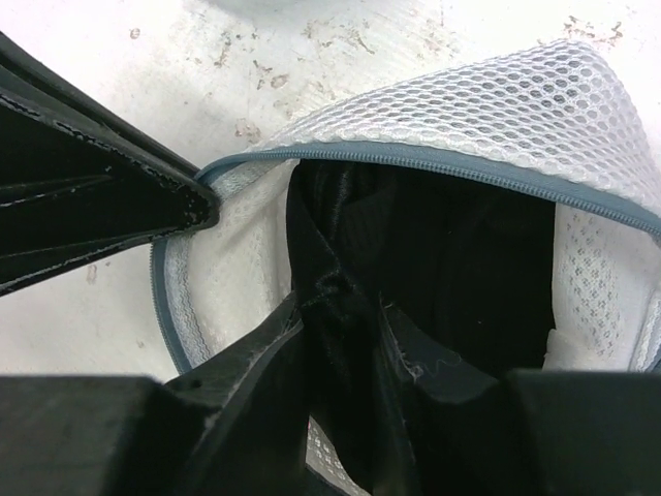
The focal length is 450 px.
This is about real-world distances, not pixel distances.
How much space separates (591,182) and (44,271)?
14.8cm

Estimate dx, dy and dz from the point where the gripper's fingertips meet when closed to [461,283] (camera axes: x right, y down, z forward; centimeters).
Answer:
(4.2, -0.6, 0.1)

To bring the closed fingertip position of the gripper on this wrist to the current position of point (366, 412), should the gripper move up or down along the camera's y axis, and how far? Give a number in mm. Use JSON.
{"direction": "down", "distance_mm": 24}

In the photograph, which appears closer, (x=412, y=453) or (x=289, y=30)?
(x=412, y=453)

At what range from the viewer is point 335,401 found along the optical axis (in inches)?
4.53

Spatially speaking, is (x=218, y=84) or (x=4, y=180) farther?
(x=218, y=84)

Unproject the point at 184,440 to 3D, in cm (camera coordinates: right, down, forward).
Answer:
(-1.5, 1.9, 4.6)

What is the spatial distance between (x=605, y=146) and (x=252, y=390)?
100 mm

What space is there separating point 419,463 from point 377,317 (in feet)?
0.213

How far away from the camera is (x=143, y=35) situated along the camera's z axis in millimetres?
269

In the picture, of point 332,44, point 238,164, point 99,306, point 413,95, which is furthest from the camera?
point 99,306

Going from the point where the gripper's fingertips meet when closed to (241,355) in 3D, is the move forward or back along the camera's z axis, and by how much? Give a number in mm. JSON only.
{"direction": "back", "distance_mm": 59}

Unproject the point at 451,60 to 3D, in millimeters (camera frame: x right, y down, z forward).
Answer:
(62, -95, 223)

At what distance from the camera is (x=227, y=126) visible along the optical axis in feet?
0.821

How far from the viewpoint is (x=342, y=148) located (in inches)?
4.48

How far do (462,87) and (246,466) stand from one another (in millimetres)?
99

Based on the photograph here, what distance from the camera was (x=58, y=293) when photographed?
10.53 inches

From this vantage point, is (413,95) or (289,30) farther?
(289,30)

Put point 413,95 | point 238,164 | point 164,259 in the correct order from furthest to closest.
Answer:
point 164,259, point 238,164, point 413,95

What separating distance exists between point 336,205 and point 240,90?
0.146 meters

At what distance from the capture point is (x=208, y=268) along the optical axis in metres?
0.164

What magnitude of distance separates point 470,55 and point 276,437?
0.680ft

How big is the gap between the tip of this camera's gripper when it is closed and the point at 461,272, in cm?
4.3

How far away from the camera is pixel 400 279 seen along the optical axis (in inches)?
5.46

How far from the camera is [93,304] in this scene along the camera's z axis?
26.1cm

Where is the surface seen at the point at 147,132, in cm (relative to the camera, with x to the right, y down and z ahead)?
(-10.6, -6.7, 26.3)

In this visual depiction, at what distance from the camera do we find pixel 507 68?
11.5 centimetres
